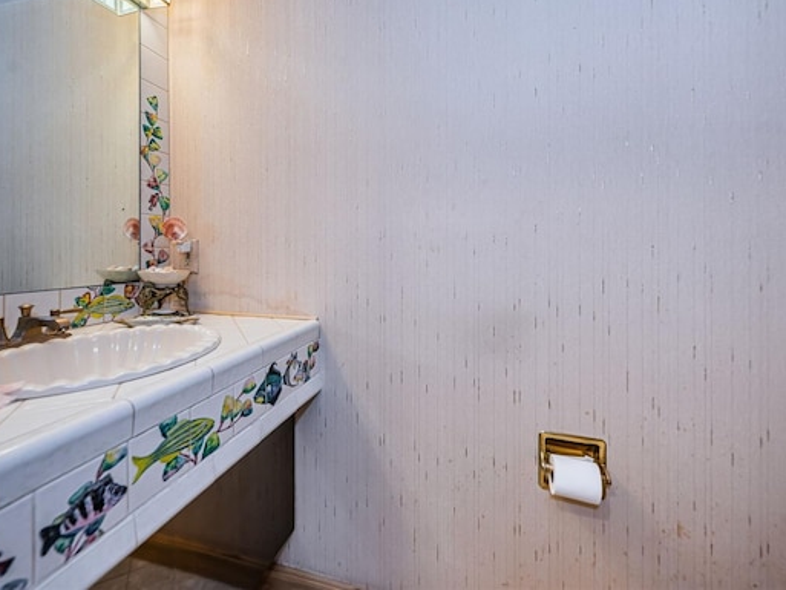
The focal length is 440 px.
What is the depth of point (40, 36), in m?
0.801
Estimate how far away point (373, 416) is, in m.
0.884
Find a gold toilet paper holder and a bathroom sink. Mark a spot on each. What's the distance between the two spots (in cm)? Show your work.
Gold toilet paper holder: at (573, 449), depth ≈ 78.4 cm
Bathroom sink: at (78, 360), depth ≈ 75.3 cm
Gap across the image ≈ 87.7 cm
Depth gap = 78.4 − 75.3 = 3.1 cm
Straight-line distance = √(gap across the image² + depth gap²) = √(87.7² + 3.1²) = 87.8 cm
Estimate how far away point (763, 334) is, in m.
0.709
